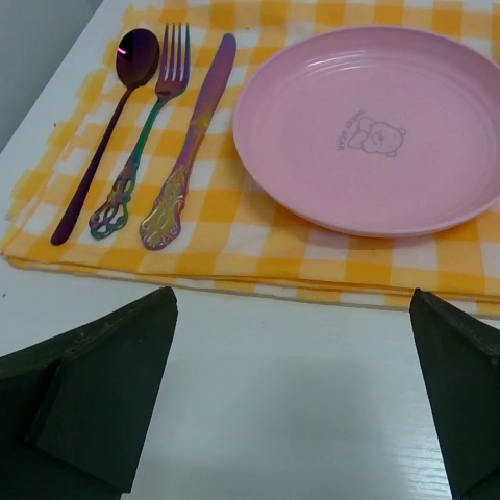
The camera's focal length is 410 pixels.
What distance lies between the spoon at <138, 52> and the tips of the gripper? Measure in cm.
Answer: 30.7 cm.
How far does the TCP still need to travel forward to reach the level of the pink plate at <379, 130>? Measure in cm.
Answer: 17.5 cm.
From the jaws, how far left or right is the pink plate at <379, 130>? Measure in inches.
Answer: 2.3 in to the right.
